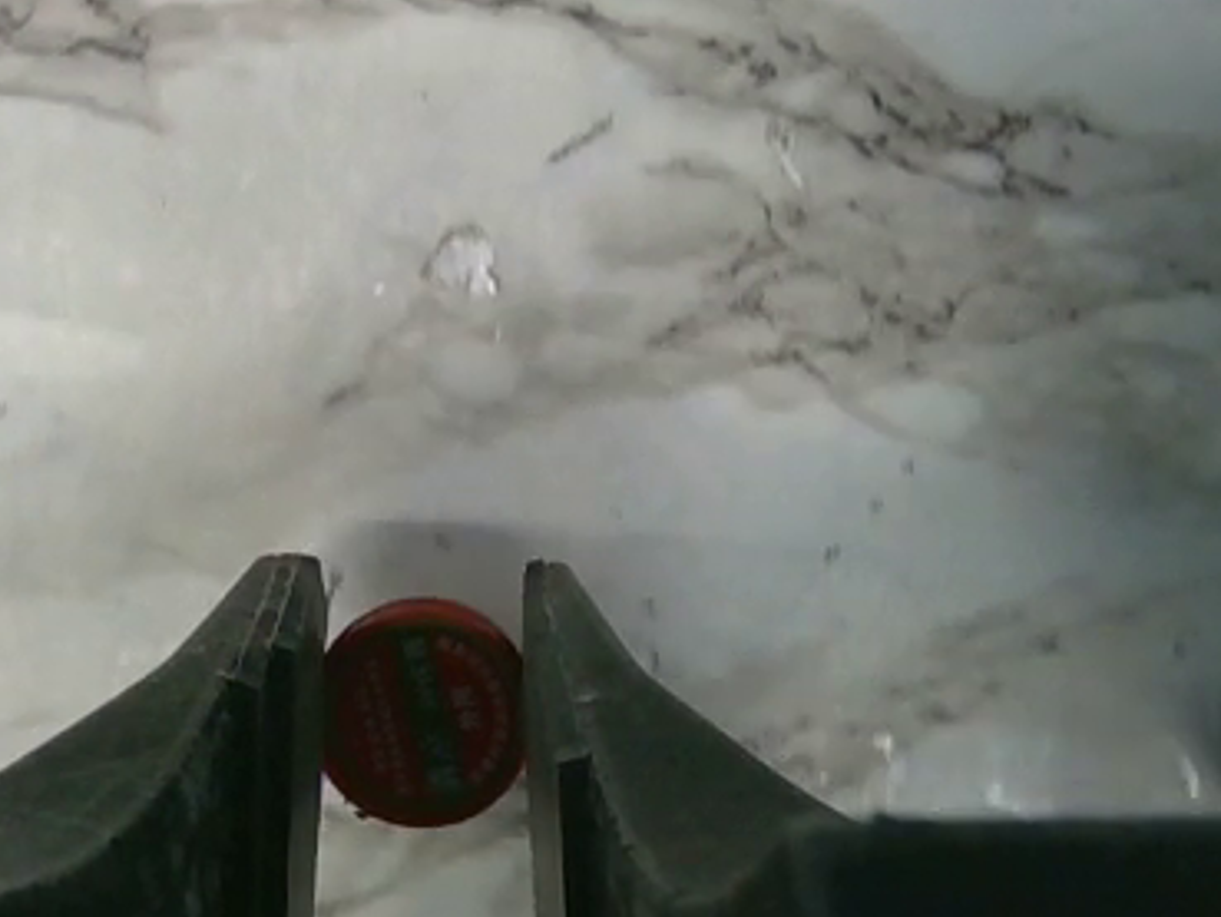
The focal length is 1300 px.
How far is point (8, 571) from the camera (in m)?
0.172
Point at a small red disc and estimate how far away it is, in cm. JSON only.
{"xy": [421, 680], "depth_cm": 14.4}
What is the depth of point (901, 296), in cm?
15.5
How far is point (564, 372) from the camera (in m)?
0.161
